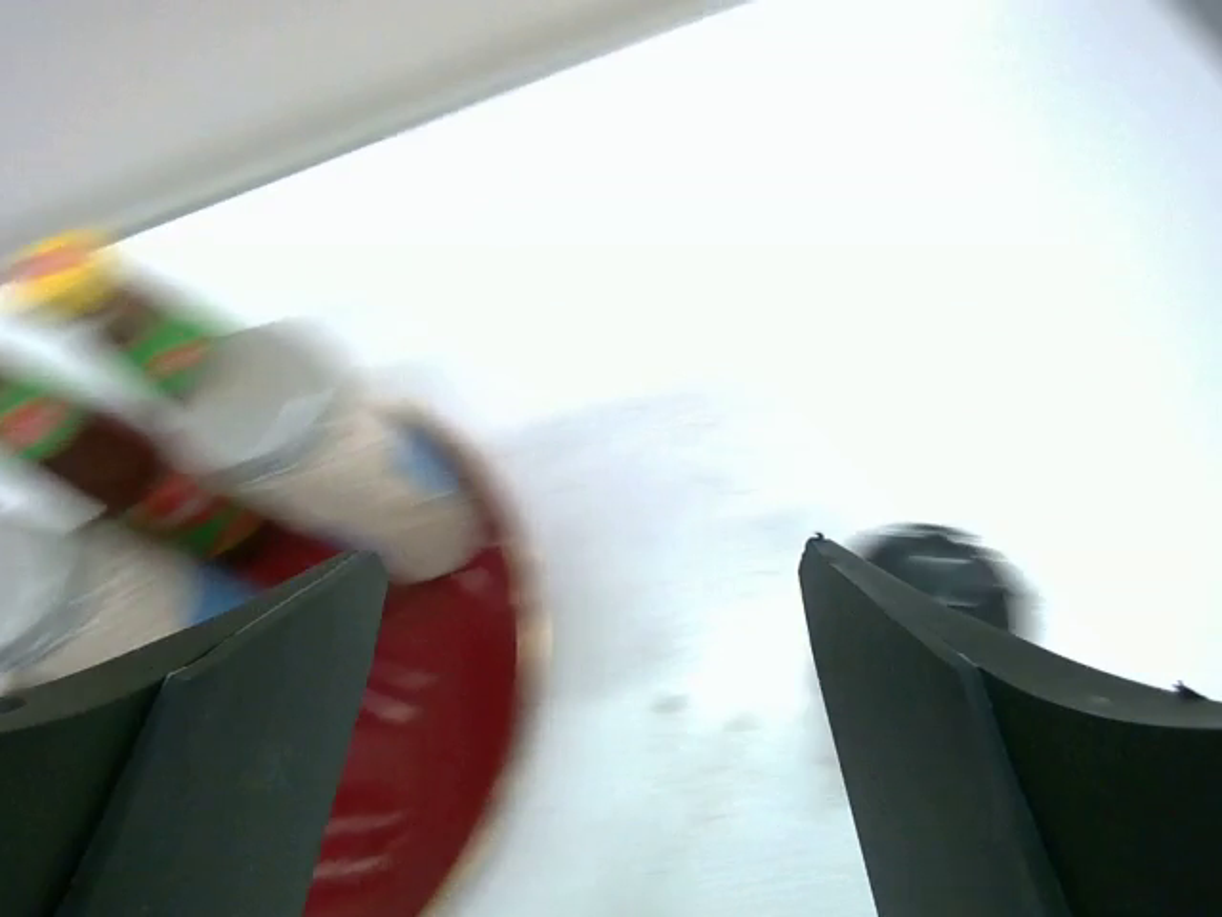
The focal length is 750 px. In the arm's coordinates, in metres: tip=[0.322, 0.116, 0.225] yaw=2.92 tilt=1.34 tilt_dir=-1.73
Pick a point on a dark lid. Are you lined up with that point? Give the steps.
Dark lid: pixel (940, 570)
Going straight down, the gripper lands at: (726, 711)
Offset right in the picture ≈ 0.079 m
Offset up in the picture ≈ 0.019 m
Picture right, in the arm's axes = (cos(yaw), sin(yaw)) = (cos(2.92), sin(2.92)) = (-0.976, 0.220)
Picture up, in the arm's axes = (-sin(yaw), cos(yaw)) = (-0.220, -0.976)
Move = offset right · picture right + offset up · picture up = 0.079 · (-0.976, 0.220) + 0.019 · (-0.220, -0.976) = (-0.081, -0.001) m
New position = tip + move = (0.322, 0.116) + (-0.081, -0.001) = (0.241, 0.115) m
Length of the move = √((-0.081)² + (-0.001)²) = 0.081 m
Lined up (within 0.02 m)? 0.081 ≥ 0.02, so no
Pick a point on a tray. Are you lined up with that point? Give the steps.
Tray: pixel (411, 726)
Going straight down, the gripper lands at: (726, 711)
Offset right in the picture ≈ -0.148 m
Offset up in the picture ≈ -0.001 m
Picture right, in the arm's axes = (cos(yaw), sin(yaw)) = (cos(2.92), sin(2.92)) = (-0.976, 0.220)
Picture up, in the arm's axes = (-sin(yaw), cos(yaw)) = (-0.220, -0.976)
Move = offset right · picture right + offset up · picture up = -0.148 · (-0.976, 0.220) + (-0.001) · (-0.220, -0.976) = (0.145, -0.032) m
New position = tip + move = (0.322, 0.116) + (0.145, -0.032) = (0.467, 0.084) m
Length of the move = √(0.145² + (-0.032)²) = 0.148 m
Lined up (within 0.02 m)? 0.148 ≥ 0.02, so no
